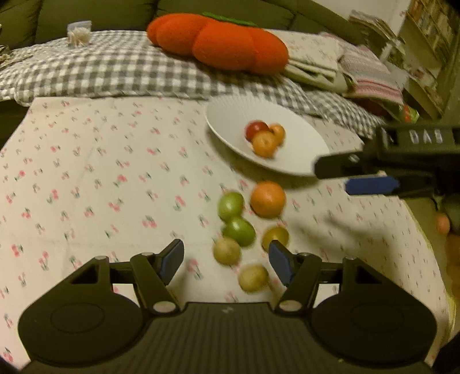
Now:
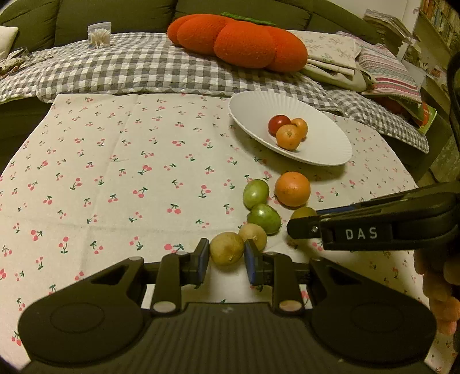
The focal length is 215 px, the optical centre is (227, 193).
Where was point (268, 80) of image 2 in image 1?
[246, 83]
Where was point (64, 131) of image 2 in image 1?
[40, 138]
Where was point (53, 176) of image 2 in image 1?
[30, 187]
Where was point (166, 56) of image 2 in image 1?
[144, 58]
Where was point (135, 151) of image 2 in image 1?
[111, 161]
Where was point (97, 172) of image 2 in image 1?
[73, 183]
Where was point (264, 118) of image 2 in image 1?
[241, 124]
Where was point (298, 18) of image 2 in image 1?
[281, 18]
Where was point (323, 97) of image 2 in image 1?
[302, 99]
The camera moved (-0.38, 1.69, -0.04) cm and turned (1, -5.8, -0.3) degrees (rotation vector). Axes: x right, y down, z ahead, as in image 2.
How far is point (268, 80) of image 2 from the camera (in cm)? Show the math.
In image 1: (246, 83)
Lens distortion: too large to triangulate
Depth ≈ 42.3 cm
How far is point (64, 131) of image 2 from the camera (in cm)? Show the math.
In image 1: (40, 138)
Lens distortion: too large to triangulate
Depth ≈ 25.9 cm
